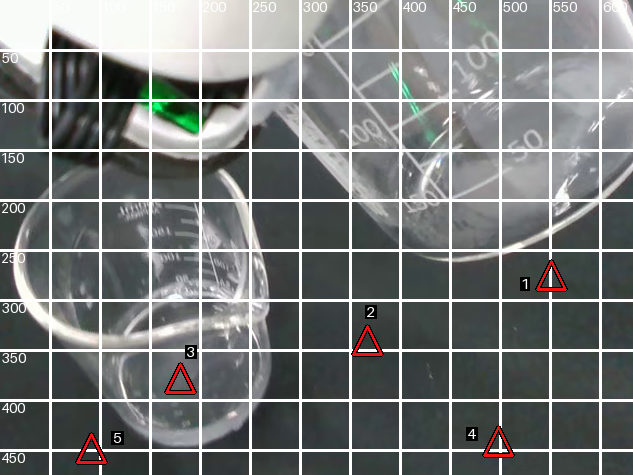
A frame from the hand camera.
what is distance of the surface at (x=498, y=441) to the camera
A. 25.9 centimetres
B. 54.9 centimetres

A

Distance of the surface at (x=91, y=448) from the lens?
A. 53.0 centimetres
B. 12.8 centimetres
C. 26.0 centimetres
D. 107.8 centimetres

C

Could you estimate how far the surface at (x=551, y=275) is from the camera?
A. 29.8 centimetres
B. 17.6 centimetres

A

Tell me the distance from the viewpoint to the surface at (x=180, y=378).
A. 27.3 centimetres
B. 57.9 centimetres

A

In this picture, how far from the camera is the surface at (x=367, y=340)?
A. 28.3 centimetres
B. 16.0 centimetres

A

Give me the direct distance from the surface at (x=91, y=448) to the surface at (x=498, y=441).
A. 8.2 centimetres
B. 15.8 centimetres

B

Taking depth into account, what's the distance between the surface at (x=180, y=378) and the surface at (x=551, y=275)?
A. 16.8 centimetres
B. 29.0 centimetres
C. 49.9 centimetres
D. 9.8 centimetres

A

